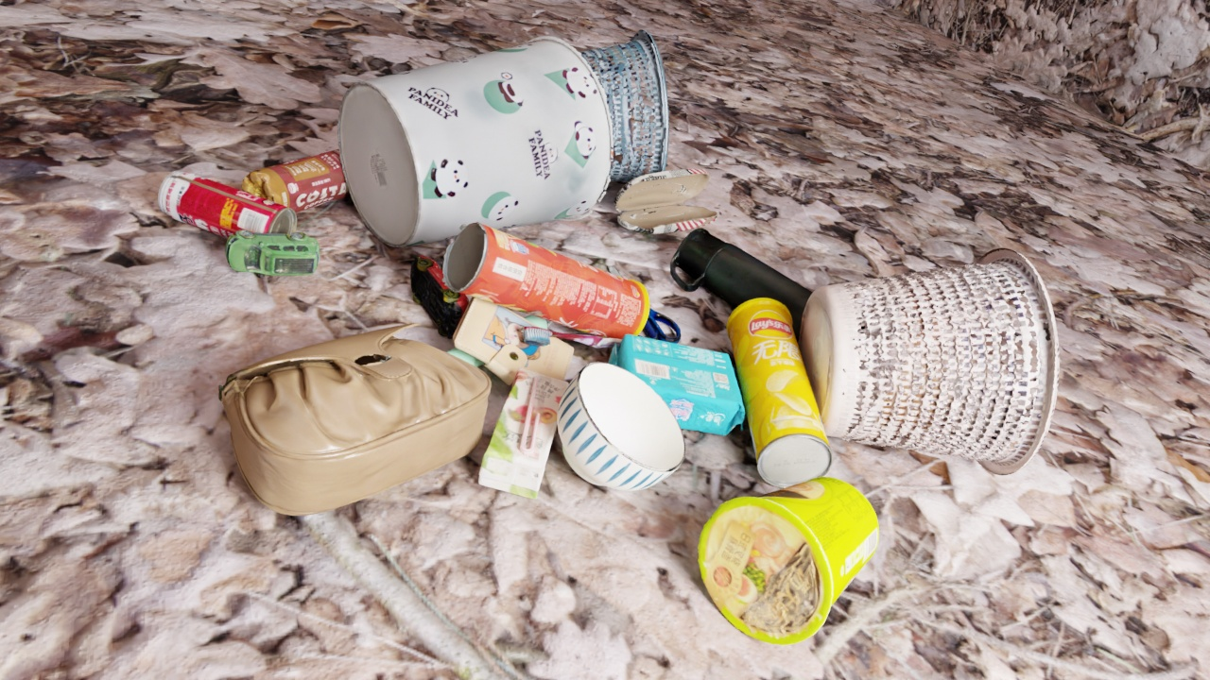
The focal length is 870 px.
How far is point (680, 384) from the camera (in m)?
0.834
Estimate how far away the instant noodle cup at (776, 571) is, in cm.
68.1
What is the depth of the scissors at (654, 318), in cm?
101.7
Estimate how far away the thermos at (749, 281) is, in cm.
104.0
